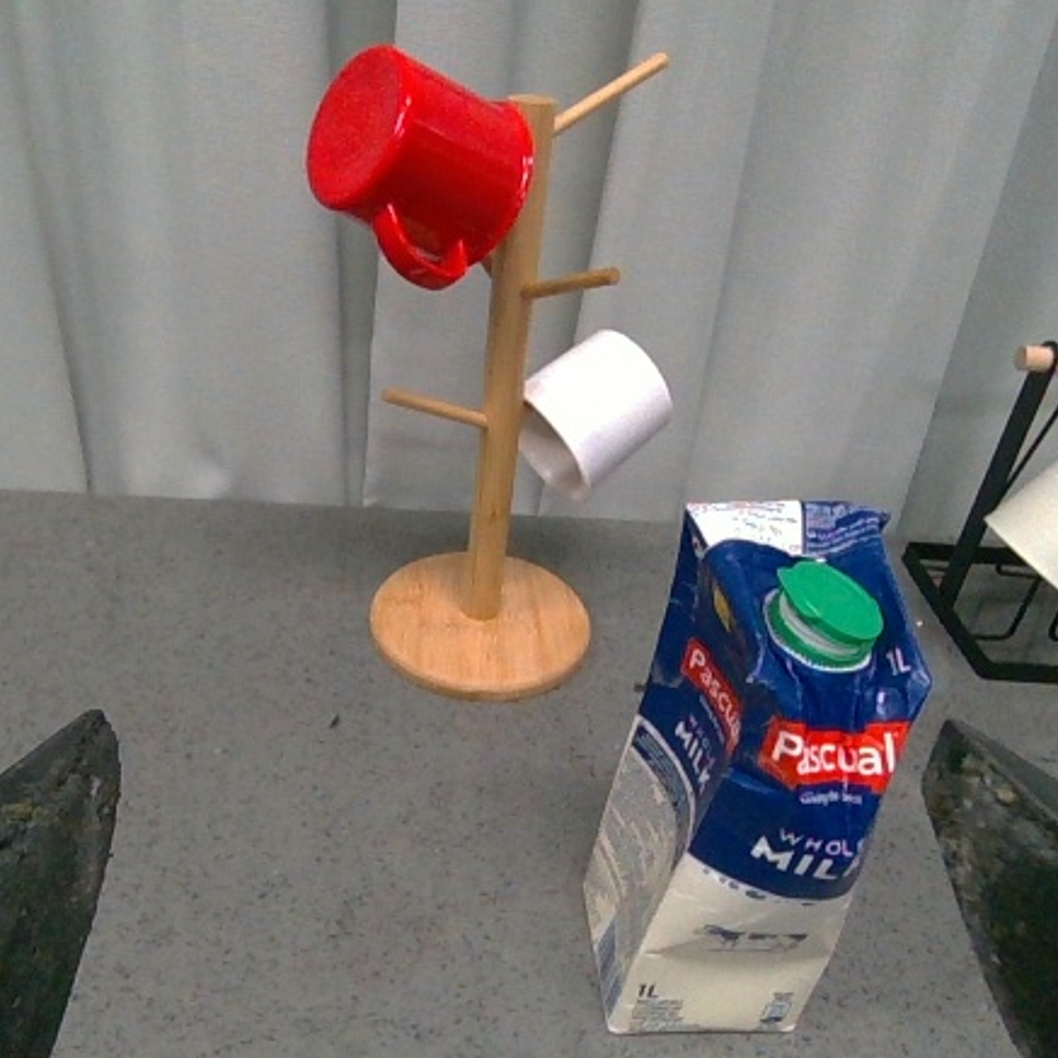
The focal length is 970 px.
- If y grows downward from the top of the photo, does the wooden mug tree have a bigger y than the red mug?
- yes
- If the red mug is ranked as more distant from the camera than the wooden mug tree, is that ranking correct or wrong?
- wrong
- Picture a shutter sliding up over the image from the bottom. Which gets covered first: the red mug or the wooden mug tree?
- the wooden mug tree
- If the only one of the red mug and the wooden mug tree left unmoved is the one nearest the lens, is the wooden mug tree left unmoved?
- no
